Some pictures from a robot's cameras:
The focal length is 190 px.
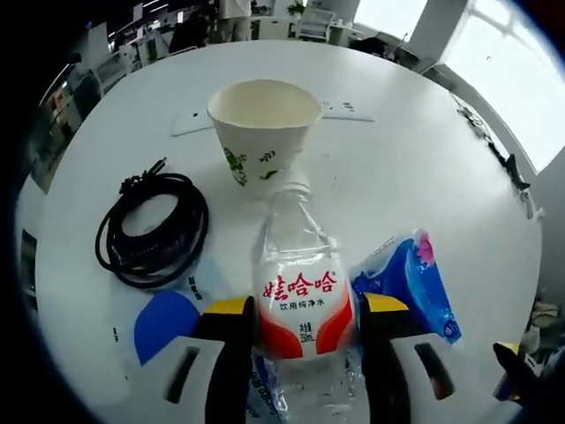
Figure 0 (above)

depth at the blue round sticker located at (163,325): 9 cm.
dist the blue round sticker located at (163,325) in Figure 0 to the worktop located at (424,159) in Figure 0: 36 cm.
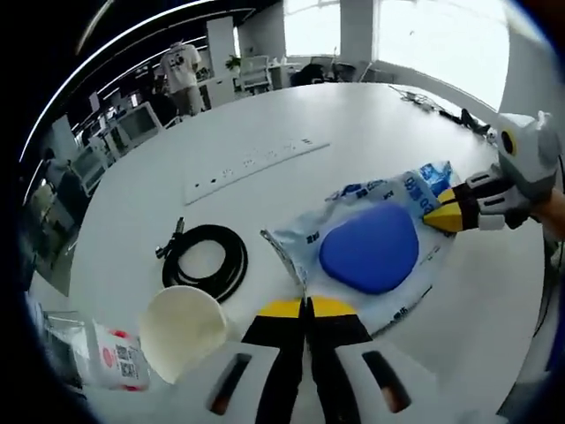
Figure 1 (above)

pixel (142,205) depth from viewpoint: 28 cm.
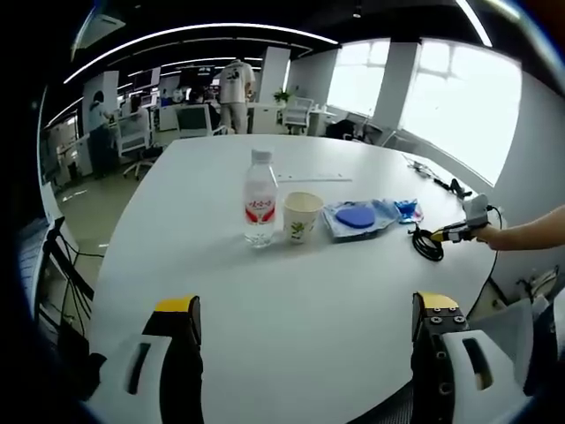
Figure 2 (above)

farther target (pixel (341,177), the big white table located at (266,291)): Pixel (341,177).
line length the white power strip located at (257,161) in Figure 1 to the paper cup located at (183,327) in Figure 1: 29 cm.
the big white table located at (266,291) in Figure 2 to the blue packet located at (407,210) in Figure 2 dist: 48 cm.
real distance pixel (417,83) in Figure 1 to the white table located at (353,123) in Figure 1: 201 cm.
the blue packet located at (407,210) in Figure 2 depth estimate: 51 cm.
